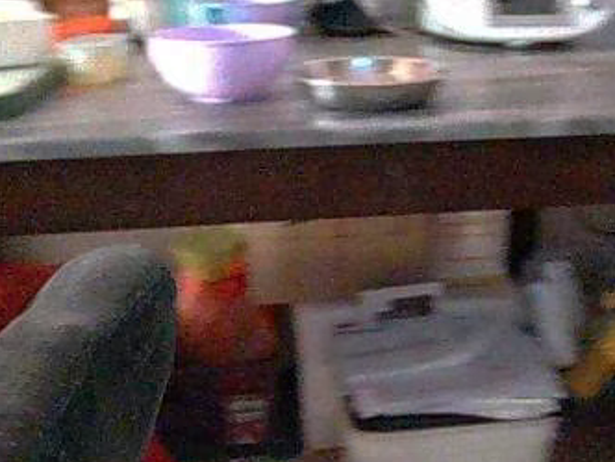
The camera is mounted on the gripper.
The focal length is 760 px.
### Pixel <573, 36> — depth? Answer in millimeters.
Roughly 979mm.

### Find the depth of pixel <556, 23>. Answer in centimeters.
Depth: 98.3cm.

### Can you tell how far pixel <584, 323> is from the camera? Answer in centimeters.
Pixel <584, 323> sits about 122.1cm away.

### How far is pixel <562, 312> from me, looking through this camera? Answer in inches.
Its depth is about 47.3in.

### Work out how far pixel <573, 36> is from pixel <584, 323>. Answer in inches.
Straight line: 19.4in.

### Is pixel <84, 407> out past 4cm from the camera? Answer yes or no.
yes

